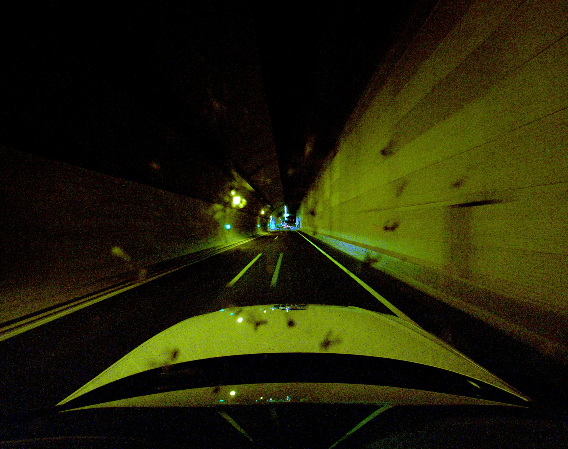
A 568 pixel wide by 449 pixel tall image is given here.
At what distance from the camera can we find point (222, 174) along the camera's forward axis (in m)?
13.8

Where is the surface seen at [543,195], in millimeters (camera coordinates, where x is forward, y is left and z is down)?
(3181, -3818, -415)

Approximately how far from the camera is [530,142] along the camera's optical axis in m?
3.36

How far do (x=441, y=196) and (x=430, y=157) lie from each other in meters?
1.17

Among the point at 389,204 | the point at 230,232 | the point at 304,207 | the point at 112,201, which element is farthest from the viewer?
the point at 304,207

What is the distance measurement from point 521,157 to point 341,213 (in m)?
12.2

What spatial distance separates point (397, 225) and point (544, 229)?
4.33m

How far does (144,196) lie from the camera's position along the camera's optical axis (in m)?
8.07

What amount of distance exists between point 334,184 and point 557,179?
602 inches

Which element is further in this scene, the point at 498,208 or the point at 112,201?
the point at 112,201

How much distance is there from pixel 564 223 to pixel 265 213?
141ft

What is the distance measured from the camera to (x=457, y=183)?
4.83m

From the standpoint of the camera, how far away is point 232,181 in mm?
16022

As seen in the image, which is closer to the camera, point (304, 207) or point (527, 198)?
point (527, 198)

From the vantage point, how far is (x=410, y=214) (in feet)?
22.0

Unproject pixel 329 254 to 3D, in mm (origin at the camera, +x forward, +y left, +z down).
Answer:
(10975, -2136, 1575)

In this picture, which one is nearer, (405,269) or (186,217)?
(405,269)

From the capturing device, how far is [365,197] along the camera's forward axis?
1059 centimetres

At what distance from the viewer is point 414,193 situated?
6.48 m

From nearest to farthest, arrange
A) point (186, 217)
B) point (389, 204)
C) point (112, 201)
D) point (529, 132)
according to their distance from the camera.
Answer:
point (529, 132), point (112, 201), point (389, 204), point (186, 217)

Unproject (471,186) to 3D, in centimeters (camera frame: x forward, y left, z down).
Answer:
(445, -383, -76)

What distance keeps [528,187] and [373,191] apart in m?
6.38

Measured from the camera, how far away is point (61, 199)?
5208 millimetres
